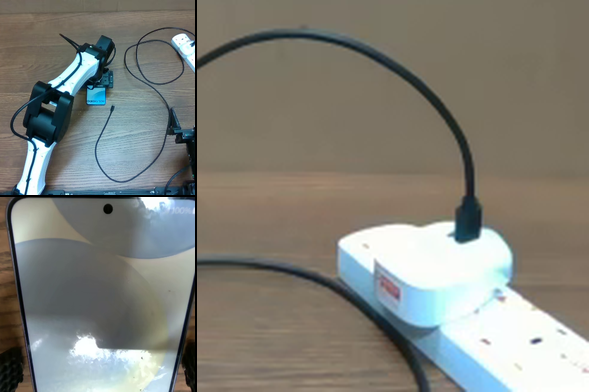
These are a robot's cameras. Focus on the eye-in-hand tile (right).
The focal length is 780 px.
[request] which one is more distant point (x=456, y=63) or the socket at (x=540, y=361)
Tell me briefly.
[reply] Point (x=456, y=63) is farther.
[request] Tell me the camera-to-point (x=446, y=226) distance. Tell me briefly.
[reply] It's about 0.446 meters away.
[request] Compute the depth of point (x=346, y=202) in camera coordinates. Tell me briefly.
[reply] Around 0.586 meters.
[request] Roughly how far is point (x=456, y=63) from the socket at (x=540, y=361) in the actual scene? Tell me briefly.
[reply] Around 0.292 meters.
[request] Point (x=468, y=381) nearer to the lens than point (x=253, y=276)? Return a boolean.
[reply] true
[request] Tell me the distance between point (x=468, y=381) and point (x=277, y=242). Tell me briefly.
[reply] roughly 0.180 meters
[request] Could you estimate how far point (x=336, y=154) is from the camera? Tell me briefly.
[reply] Roughly 0.635 meters from the viewpoint.
